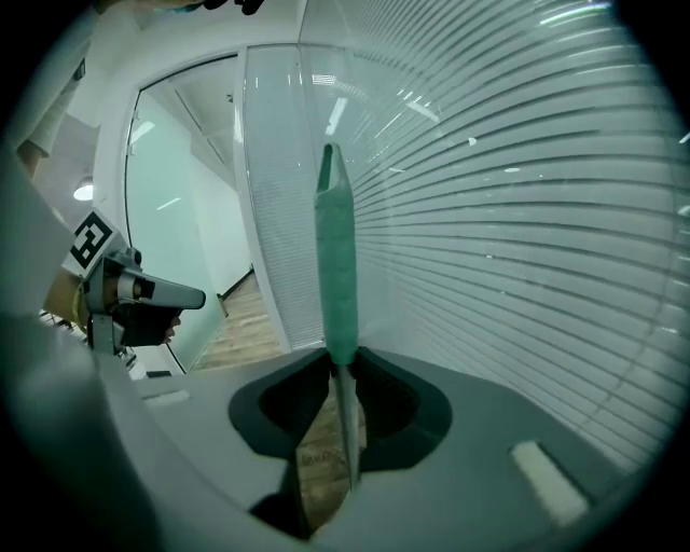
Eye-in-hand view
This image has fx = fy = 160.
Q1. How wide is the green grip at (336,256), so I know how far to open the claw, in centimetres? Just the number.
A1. 2.0

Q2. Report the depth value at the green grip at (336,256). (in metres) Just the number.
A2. 0.085

